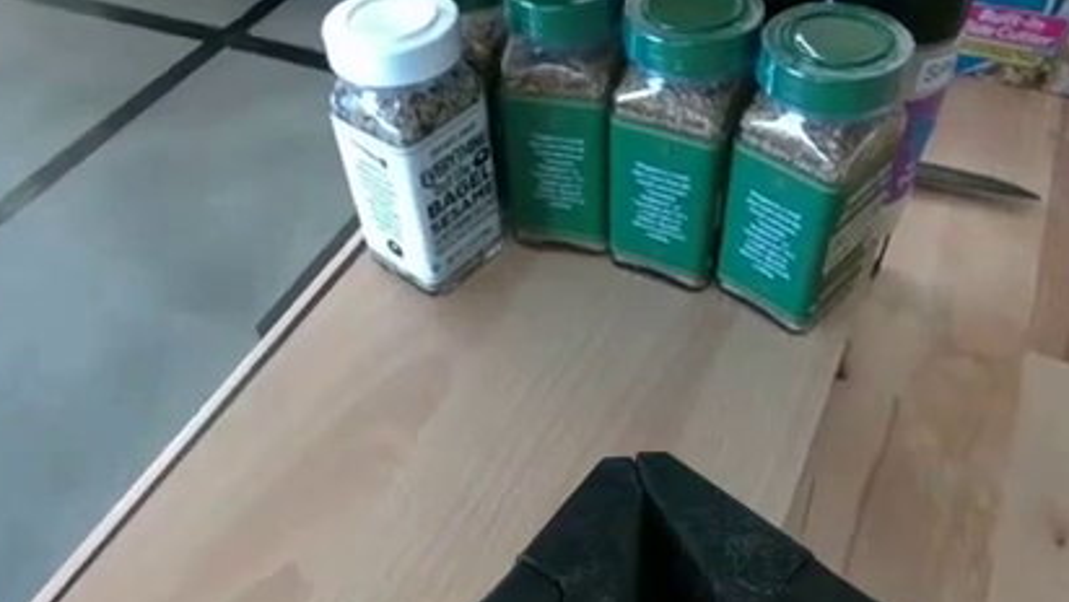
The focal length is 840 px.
<question>If a person has spotted the white-lidded jar near (406,99), is looking rightward in the picture the right advice for finding the green-lidded jar near (821,128)?</question>
<answer>Yes</answer>
<question>Sweeping your gaze down the frame from its upper edge, which would you notice first, the round white lid near (390,27) or the green-lidded jar near (821,128)?</question>
<answer>The round white lid</answer>
<question>If the green-lidded jar near (821,128) were pushed sideways toward the image's nearest edge, would it go left or right?</question>
<answer>Right</answer>
<question>If you extend the line from the round white lid near (390,27) through the end jar near (561,60) beyond the end jar near (561,60), does it keep heading right or left horizontally?</question>
<answer>Right</answer>
<question>In the camera view, does sliding the round white lid near (390,27) toward the end jar near (561,60) mean moving it left or right?</question>
<answer>Right</answer>
